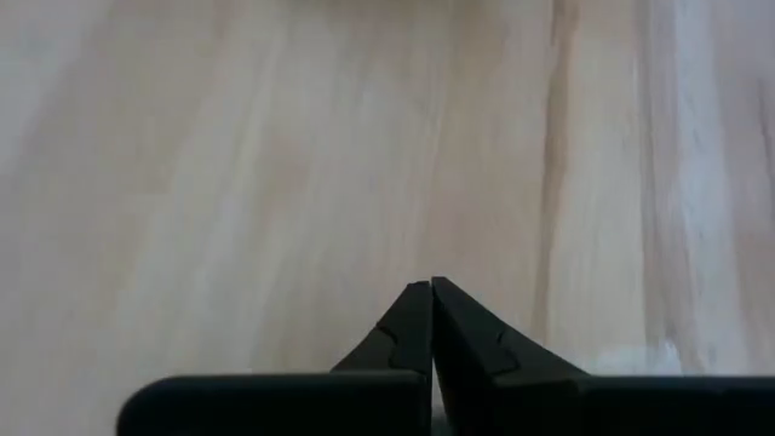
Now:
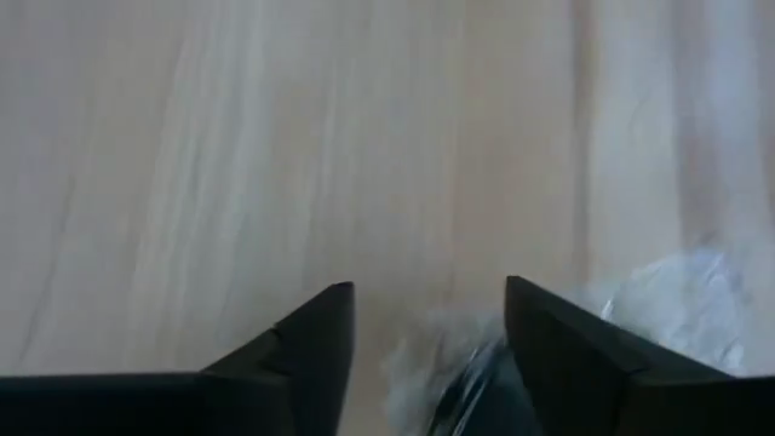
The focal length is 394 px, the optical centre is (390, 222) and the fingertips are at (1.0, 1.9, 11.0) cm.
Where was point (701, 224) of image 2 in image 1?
[667, 319]
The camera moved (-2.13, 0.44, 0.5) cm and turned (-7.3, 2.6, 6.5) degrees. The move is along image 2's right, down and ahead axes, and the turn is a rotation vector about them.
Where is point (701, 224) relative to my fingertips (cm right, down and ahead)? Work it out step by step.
In image 1: (667, 319)
Lens distortion: small
Corrected for the turn = (667, 319) rotated by (7.3, -2.6, -6.5) degrees = (643, 236)
Parallax in x = 643 - 701 = -58 px
Pixels from centre = 643 - 390 = 253 px
Depth = (focal length * move right - pixels from centre * move ahead) / parallax = (394 * (-2.13) - 253 * 0.5) / (-58) = (-839.22 - 126.5) / (-58) = -965.72 / (-58) = 16.7 cm
Right of the camera: about 13.4 cm
Down from the camera: about 0.1 cm
Offset = (right, down, depth) - fingertips = (13.4, 0.1, 16.7) - (1.0, 1.9, 11.0) = (12.4, -1.8, 5.7) cm
Would the fingertips close on that exact spot? no
